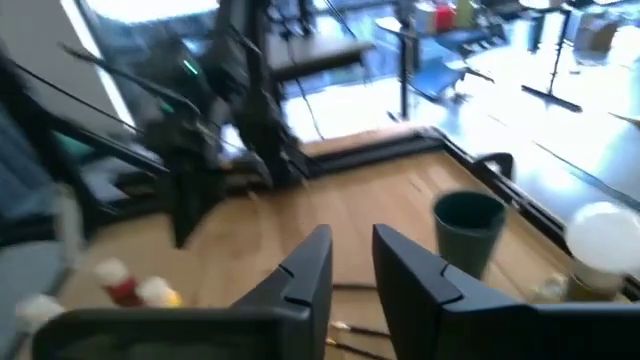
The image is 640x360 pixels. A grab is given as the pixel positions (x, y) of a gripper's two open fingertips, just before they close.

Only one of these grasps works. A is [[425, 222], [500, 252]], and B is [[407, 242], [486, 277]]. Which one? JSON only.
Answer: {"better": "A", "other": "slips"}

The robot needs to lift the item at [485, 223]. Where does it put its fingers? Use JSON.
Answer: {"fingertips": [[426, 222], [508, 235]]}

